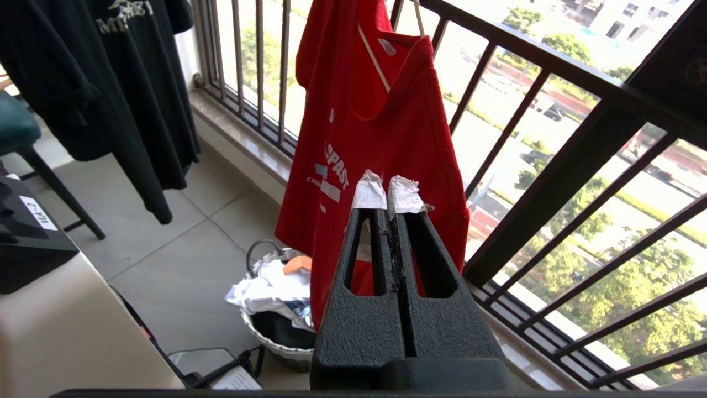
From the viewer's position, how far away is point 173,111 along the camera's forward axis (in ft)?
2.808

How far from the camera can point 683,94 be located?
55.2 cm

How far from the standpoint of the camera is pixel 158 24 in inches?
28.90

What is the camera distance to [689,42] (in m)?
0.518

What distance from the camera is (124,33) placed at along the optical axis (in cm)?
67.1

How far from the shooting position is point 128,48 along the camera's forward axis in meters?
0.684

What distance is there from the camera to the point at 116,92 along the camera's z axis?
2.206 feet

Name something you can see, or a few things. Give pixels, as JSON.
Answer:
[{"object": "laundry basket", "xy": [276, 338]}, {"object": "garment", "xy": [386, 127]}]
